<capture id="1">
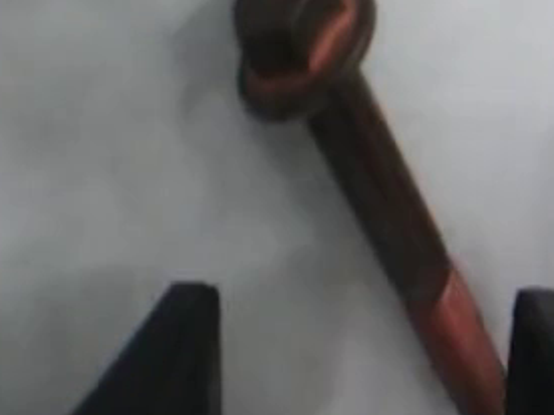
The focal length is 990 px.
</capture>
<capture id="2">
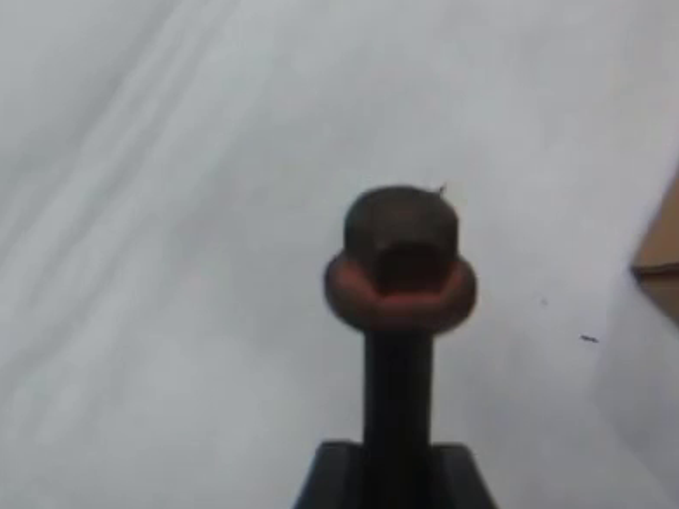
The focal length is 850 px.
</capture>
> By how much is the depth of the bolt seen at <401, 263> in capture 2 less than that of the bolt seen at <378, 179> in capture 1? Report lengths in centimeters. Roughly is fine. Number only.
3
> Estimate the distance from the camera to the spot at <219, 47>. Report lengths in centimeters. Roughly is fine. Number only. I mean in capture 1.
12
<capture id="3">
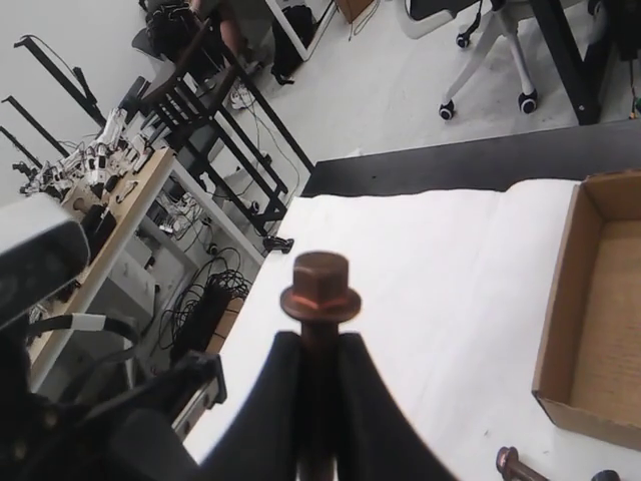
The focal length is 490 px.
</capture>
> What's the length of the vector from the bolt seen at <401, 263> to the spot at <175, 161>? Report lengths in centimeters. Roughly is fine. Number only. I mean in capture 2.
12
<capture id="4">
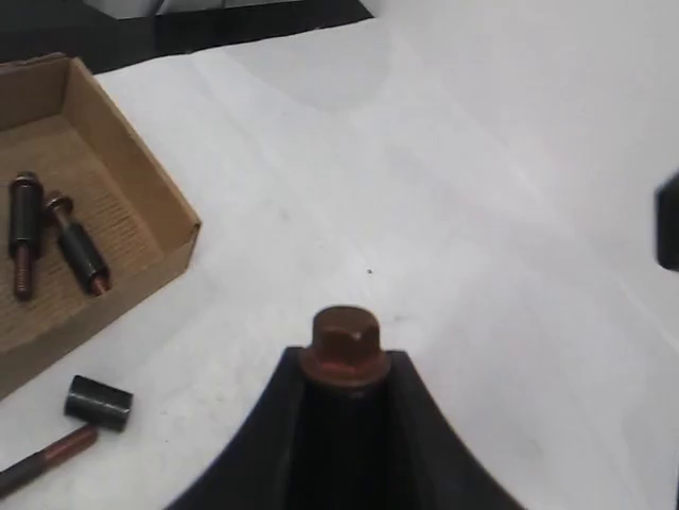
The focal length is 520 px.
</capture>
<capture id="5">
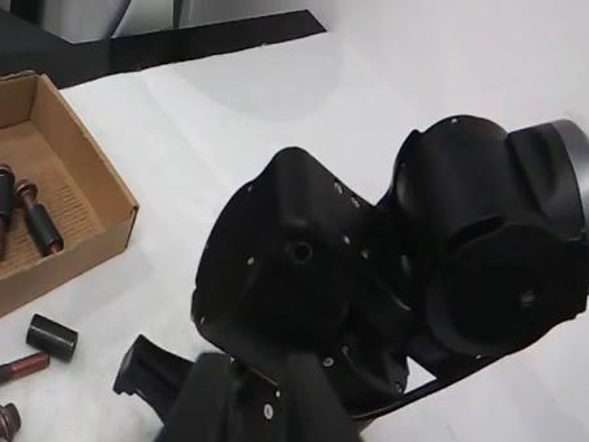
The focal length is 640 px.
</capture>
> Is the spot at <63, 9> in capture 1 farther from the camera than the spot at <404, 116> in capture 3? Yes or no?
no
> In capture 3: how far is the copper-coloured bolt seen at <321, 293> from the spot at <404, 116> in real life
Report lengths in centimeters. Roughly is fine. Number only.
193
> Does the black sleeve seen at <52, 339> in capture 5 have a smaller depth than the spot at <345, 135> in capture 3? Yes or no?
yes
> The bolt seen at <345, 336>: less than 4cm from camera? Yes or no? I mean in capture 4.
no
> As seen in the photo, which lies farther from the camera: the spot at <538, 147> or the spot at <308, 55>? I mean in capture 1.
spot at <538, 147>
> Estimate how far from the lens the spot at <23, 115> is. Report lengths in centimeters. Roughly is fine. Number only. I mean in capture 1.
12
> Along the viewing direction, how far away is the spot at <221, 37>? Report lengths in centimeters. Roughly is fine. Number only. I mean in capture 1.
12
